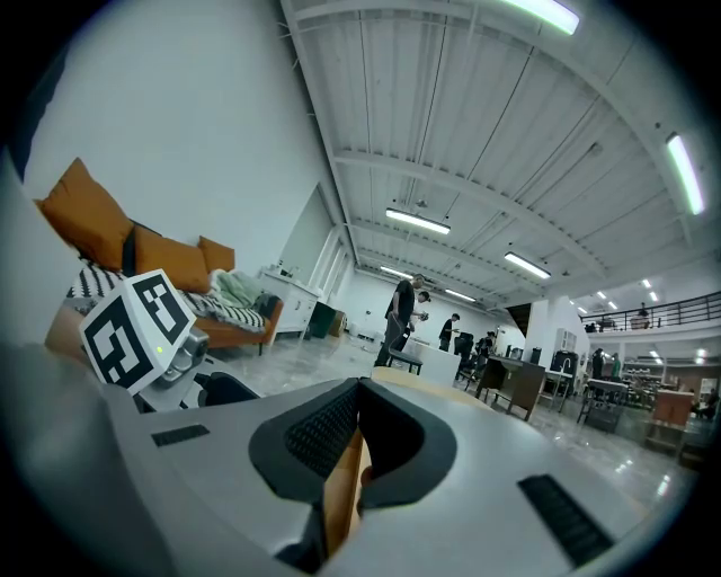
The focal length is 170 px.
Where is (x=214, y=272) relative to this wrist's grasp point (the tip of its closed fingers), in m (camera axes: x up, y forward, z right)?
(0.215, 0.916, -1.061)

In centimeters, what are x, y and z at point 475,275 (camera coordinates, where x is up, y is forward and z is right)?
(51.8, 419.3, 323.7)

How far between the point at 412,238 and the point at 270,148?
3278mm

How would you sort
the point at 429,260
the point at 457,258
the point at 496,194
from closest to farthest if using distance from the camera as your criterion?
the point at 496,194 → the point at 457,258 → the point at 429,260

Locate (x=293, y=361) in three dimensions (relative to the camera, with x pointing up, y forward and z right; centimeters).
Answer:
(-69.4, 162.7, -68.5)

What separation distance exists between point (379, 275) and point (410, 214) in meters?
2.390

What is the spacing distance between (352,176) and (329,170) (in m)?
0.407

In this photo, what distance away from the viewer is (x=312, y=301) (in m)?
2.639

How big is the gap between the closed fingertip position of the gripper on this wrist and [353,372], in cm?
212.3

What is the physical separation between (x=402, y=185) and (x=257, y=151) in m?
2.184

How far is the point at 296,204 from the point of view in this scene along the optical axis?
2.145 m

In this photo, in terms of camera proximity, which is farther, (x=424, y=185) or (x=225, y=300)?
(x=424, y=185)

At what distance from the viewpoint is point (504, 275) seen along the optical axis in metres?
3.455

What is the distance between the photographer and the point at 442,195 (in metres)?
2.358

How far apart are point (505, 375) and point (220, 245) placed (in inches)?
153.16

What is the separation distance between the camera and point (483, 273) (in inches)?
154.68

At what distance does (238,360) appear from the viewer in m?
1.111

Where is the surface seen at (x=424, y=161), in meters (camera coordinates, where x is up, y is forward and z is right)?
(1.831, 1.919, 0.889)

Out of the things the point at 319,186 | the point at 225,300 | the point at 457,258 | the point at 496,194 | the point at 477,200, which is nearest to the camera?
the point at 225,300

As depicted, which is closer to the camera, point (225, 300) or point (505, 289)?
point (225, 300)

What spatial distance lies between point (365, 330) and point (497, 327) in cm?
406.8

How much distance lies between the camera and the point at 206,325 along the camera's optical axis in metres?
0.749

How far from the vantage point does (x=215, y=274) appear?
1.019 meters

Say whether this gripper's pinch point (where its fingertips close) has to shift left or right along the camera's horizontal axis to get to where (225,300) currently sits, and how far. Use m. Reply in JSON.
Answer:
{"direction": "left", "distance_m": 0.925}

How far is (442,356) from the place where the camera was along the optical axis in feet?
8.703

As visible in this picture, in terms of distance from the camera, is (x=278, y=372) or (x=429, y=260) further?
(x=429, y=260)

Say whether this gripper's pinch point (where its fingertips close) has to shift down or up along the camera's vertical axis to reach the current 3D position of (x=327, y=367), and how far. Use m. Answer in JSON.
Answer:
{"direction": "down", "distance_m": 0.798}
